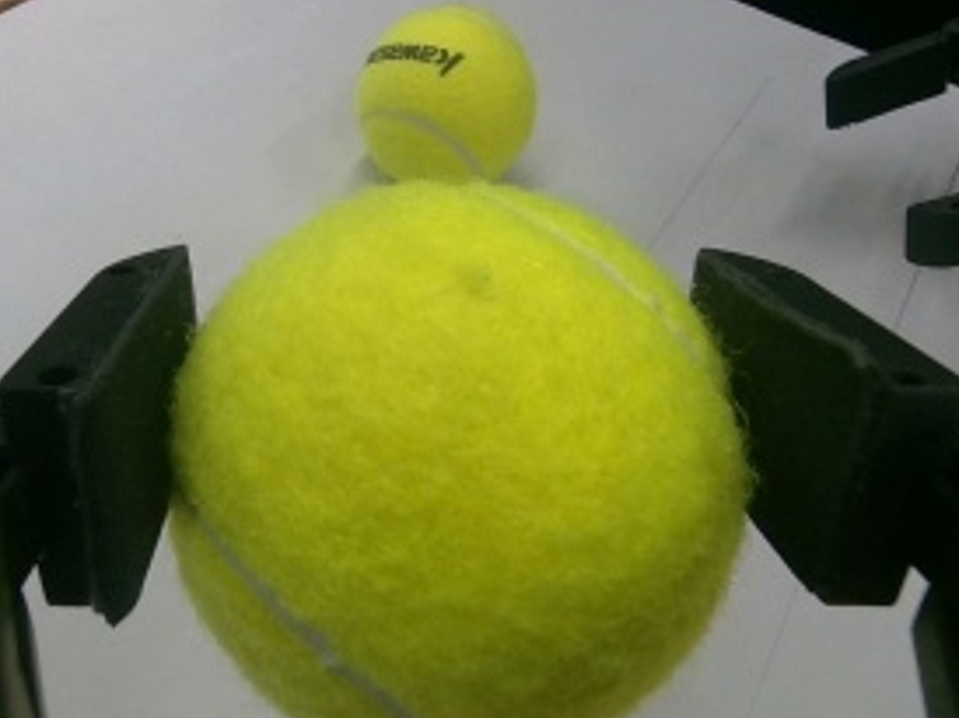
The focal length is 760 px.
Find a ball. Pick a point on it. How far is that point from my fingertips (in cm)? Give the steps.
Where the fingertips would meet: pixel (424, 334), depth ≈ 10.8 cm
Ball: pixel (456, 474), depth ≈ 7.6 cm
Ahead = object depth − fingertip depth = 7.6 − 10.8 = -3.2 cm
Right of the fingertips ≈ 0.2 cm
Down from the fingertips ≈ 1.5 cm
Straight-line distance = √(ahead² + right² + down²) = √((-3.2)² + 0.2² + 1.5²) = 3.5 cm
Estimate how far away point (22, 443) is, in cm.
7.7
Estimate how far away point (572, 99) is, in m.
0.350
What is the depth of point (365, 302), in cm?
8.3
